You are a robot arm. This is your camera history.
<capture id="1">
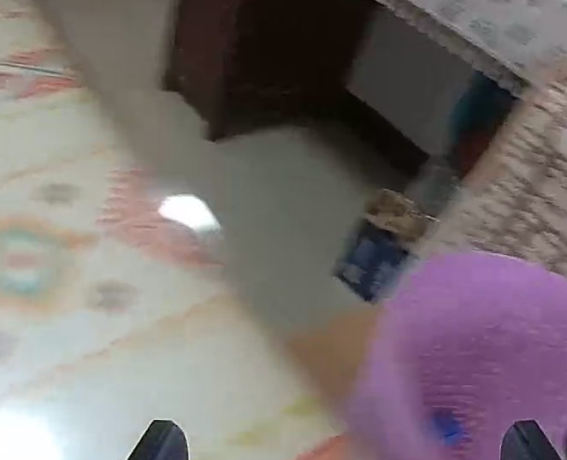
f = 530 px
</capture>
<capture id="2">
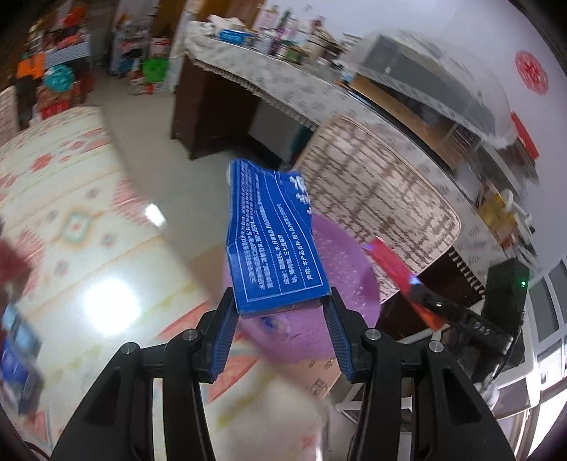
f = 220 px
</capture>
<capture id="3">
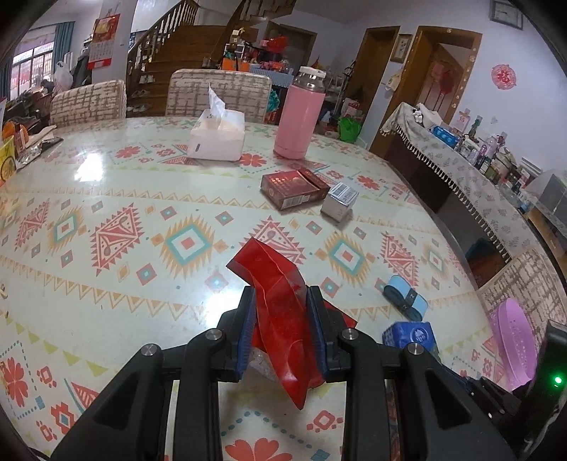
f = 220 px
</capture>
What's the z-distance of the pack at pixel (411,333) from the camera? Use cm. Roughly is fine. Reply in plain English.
The depth of the pack at pixel (411,333) is 17 centimeters.
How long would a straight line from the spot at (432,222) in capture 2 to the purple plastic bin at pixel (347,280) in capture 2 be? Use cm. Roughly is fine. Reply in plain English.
The segment joining the spot at (432,222) in capture 2 and the purple plastic bin at pixel (347,280) in capture 2 has a length of 26 centimeters.
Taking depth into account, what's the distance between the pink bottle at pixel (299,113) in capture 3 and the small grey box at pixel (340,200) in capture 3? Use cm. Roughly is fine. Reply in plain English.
The distance separating the pink bottle at pixel (299,113) in capture 3 and the small grey box at pixel (340,200) in capture 3 is roughly 19 centimeters.
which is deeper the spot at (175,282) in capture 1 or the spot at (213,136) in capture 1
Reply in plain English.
Of the two, the spot at (175,282) in capture 1 and the spot at (213,136) in capture 1, the farther is the spot at (213,136) in capture 1.
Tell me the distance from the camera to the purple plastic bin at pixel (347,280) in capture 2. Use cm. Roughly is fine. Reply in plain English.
The distance from the camera to the purple plastic bin at pixel (347,280) in capture 2 comes out to 34 centimeters.
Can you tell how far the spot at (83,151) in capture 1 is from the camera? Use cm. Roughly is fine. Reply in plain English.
In camera coordinates, the spot at (83,151) in capture 1 has a depth of 35 centimeters.
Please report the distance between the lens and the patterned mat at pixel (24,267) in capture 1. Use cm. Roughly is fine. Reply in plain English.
In camera coordinates, the patterned mat at pixel (24,267) in capture 1 has a depth of 27 centimeters.
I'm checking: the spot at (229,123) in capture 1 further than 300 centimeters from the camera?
No.
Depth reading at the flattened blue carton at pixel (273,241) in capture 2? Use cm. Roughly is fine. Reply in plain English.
The z-distance from the camera to the flattened blue carton at pixel (273,241) in capture 2 is 11 centimeters.
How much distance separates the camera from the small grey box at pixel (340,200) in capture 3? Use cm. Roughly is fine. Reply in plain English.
The estimated depth of the small grey box at pixel (340,200) in capture 3 from the camera is 28 centimeters.
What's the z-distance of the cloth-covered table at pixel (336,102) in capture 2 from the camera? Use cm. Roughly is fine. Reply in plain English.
The camera is separated from the cloth-covered table at pixel (336,102) in capture 2 by 66 centimeters.
